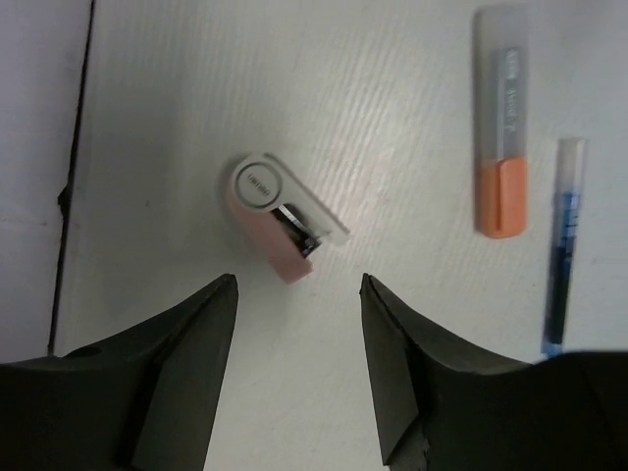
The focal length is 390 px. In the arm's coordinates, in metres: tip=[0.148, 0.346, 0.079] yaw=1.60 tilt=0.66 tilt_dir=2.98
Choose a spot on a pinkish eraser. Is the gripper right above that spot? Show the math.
Pinkish eraser: at (281, 222)
Spot straight below the gripper: (288, 253)
Gap right in the image ~ -0.004 m
Gap up in the image ~ 0.015 m
Image right, in the arm's axes = (cos(yaw), sin(yaw)) = (cos(1.60), sin(1.60)) = (-0.029, 1.000)
Image up, in the arm's axes = (-sin(yaw), cos(yaw)) = (-1.000, -0.029)
Move = gap right * image right + gap up * image up = -0.004 * (-0.029, 1.000) + 0.015 * (-1.000, -0.029) = (-0.015, -0.004) m
Goal = tip + move = (0.148, 0.346) + (-0.015, -0.004) = (0.133, 0.342) m
Distance to move = sqrt((-0.015)**2 + (-0.004)**2) = 0.016 m
Lined up (within 0.02 m)? 0.016 < 0.02, so yes
